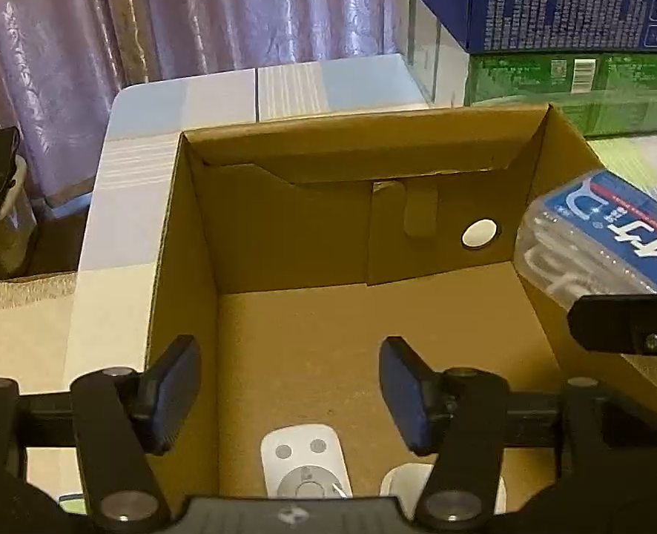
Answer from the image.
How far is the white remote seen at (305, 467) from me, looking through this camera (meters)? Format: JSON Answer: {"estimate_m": 0.270}
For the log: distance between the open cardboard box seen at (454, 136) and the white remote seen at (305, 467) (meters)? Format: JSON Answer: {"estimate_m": 0.193}
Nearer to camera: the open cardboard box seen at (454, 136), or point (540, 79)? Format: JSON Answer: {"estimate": "open cardboard box seen at (454, 136)"}
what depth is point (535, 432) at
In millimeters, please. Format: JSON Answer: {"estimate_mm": 93}
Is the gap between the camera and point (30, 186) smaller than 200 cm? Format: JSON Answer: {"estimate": true}
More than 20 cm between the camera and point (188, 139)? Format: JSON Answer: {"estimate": true}
